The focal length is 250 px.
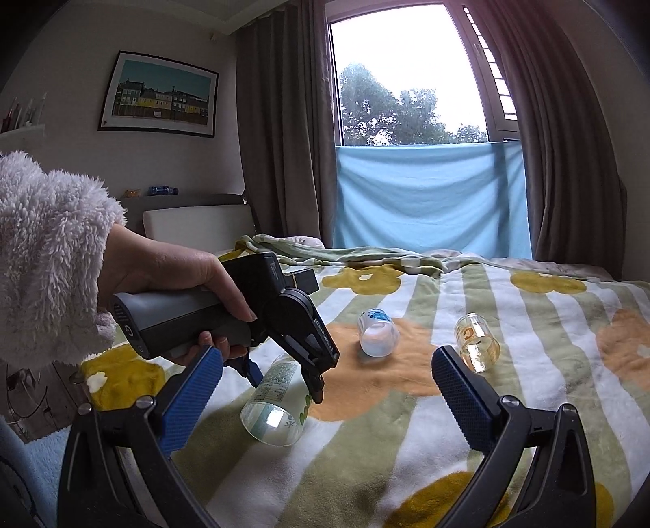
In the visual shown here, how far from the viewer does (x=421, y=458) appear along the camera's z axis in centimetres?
17.0

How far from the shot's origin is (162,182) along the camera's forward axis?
1.01 meters

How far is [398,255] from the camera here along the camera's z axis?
0.84m

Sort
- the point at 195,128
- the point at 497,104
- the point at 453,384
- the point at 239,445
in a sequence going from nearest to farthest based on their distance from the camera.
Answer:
the point at 453,384 < the point at 239,445 < the point at 497,104 < the point at 195,128

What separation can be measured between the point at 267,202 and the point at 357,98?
0.84 metres

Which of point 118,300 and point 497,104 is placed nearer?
point 118,300

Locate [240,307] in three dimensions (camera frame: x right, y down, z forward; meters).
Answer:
(-0.064, 0.023, 0.182)

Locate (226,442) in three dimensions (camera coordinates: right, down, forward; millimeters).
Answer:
(-102, 172, 203)

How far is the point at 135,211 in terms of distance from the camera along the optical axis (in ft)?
2.81

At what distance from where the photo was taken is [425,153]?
1094mm

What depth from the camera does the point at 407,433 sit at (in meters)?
0.21

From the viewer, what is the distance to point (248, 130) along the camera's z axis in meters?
1.37

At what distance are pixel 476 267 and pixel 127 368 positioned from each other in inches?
34.94

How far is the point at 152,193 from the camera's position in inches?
37.74

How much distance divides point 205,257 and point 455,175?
126.0cm

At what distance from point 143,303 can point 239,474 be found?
0.570 feet

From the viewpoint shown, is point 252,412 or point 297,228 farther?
point 297,228

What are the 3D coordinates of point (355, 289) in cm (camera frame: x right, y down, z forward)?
(8.2, 3.4, 66.9)

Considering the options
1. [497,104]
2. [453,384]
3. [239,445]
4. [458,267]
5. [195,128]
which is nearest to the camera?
[453,384]

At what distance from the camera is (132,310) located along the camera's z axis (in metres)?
0.11

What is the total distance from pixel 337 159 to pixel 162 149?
967 mm

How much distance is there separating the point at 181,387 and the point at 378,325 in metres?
0.32
